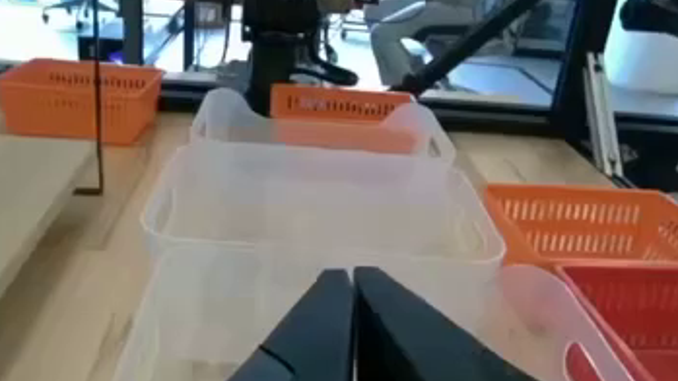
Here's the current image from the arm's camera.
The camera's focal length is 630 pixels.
Query: Which has the lower depth value, the spot at 443,6 or the spot at 183,346?
Result: spot at 183,346
Query: What is the depth value of the spot at 136,189 in mm? Just the number.
Result: 528
Query: The spot at 179,380 and the spot at 599,269: which one is nearer to the camera?
Result: spot at 179,380
